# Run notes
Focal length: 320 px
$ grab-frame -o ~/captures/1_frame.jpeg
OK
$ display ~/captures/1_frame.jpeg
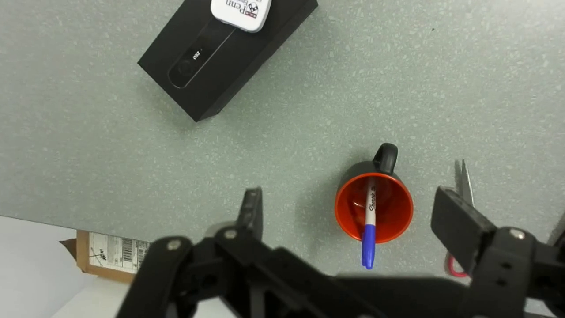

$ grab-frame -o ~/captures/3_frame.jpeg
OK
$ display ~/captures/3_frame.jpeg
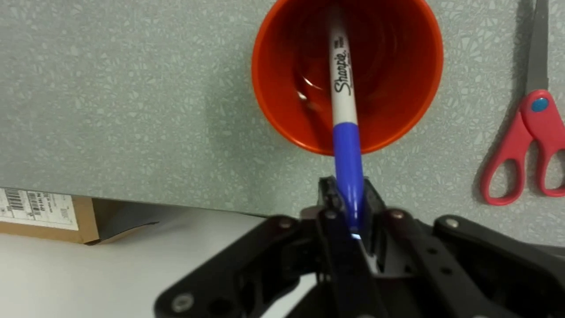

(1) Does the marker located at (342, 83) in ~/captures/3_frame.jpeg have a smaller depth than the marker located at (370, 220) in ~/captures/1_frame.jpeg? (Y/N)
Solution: Y
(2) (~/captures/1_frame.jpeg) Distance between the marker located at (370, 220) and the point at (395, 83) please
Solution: 18.0 cm
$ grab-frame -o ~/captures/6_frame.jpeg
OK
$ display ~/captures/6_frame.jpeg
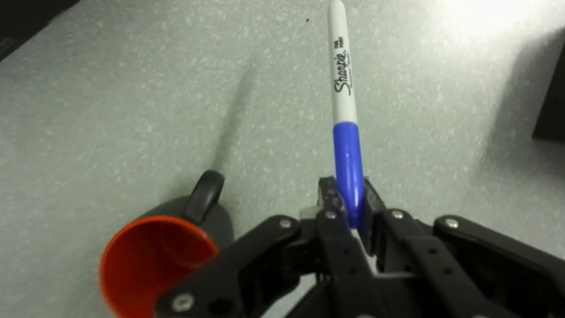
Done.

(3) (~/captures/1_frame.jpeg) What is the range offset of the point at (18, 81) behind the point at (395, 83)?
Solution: 10.8 cm
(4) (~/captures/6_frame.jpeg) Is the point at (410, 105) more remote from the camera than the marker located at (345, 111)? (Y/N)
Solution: Y
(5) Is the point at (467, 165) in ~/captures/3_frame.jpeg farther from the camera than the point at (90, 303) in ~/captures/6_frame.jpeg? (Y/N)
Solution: N
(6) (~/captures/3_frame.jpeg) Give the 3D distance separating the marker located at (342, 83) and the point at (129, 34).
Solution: 17.5 cm
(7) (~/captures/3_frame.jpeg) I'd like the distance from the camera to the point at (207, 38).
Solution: 23.9 cm
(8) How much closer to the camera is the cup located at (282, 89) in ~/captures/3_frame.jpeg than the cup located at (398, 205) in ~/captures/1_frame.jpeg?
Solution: 21.8 cm
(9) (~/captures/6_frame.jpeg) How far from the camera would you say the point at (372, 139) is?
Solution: 29.4 cm
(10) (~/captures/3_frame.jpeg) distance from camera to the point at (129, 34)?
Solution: 24.4 cm
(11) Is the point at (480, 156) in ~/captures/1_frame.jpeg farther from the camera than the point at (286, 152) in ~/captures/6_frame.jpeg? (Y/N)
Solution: Y
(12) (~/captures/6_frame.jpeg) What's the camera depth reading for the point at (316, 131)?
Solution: 29.4 cm
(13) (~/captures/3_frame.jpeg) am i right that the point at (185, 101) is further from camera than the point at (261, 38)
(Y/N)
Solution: Y
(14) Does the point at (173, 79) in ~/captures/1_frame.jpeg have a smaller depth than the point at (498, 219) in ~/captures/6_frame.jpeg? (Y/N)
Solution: N
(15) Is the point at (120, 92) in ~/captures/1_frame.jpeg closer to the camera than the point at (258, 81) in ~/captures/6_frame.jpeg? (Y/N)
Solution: N
